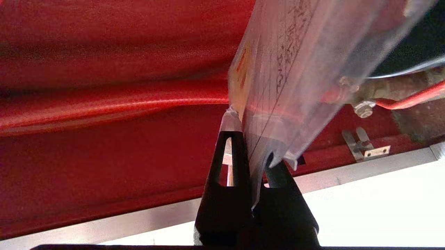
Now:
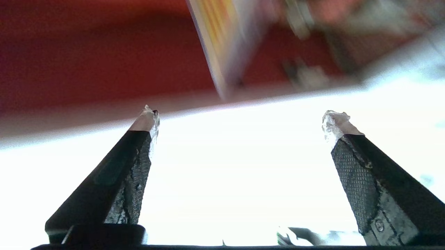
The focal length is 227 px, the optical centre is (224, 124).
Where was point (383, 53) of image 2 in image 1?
out of view
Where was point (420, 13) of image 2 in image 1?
out of view
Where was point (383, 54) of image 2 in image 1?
out of view
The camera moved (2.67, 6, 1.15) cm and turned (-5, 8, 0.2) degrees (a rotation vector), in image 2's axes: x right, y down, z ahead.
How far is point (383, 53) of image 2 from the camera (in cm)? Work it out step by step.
Same point in image 1: out of view, so can't triangulate
Estimated depth ≈ 28.9 cm
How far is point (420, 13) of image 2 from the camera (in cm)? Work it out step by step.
Same point in image 1: out of view, so can't triangulate
Estimated depth ≈ 25.5 cm
